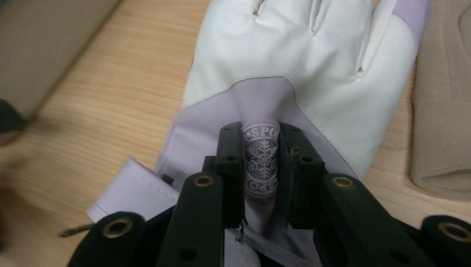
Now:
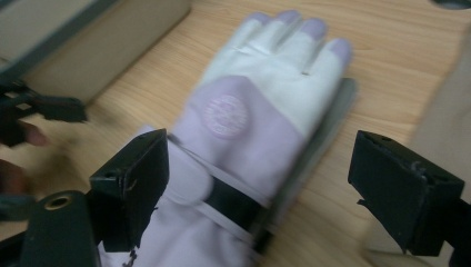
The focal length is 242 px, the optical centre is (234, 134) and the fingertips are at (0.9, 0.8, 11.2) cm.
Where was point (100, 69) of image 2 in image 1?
[35, 71]
